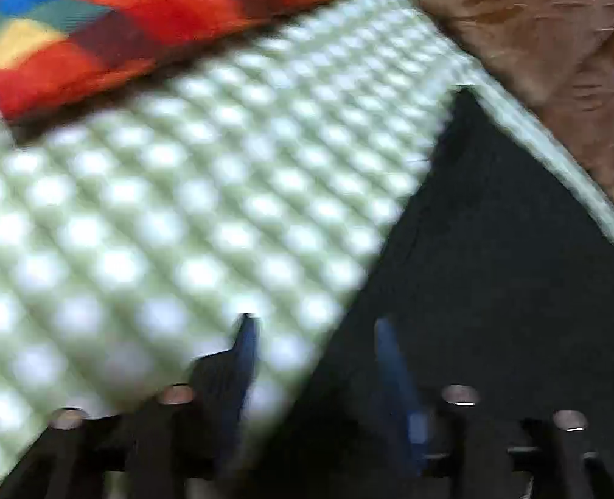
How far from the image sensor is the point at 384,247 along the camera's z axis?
226 mm

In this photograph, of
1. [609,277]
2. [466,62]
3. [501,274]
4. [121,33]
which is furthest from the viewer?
[466,62]

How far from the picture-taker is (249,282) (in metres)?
0.18

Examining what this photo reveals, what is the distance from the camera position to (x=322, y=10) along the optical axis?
30.0 cm

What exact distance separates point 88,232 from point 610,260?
0.42 meters

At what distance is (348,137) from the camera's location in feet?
0.85

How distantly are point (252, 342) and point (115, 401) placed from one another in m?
0.07

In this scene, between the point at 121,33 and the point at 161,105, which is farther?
the point at 161,105

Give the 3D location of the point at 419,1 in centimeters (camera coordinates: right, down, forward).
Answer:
(14.3, -31.9, 39.1)

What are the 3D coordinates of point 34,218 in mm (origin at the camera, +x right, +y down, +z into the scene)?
(-128, -13, 142)

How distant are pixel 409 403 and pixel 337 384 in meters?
0.10

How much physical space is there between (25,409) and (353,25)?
388 millimetres

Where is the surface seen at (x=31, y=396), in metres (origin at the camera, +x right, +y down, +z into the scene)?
(-0.113, 0.061, 0.114)

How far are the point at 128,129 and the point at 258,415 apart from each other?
16.1cm

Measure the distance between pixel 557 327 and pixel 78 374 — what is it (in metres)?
0.30

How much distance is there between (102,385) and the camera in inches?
5.08

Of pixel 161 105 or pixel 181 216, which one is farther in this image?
pixel 161 105

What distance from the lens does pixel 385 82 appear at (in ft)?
1.00

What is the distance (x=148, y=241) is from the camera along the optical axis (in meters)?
0.16

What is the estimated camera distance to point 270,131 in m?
0.23

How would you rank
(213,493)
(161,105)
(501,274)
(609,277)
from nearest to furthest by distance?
1. (213,493)
2. (161,105)
3. (501,274)
4. (609,277)

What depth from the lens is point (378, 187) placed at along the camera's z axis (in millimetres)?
247

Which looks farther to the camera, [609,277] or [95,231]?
[609,277]
